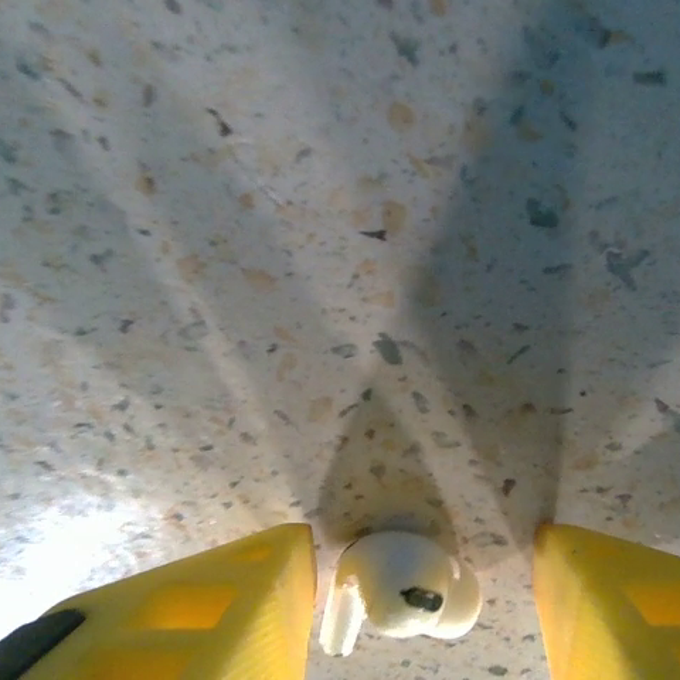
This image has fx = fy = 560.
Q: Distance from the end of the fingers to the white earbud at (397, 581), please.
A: approx 0.9cm
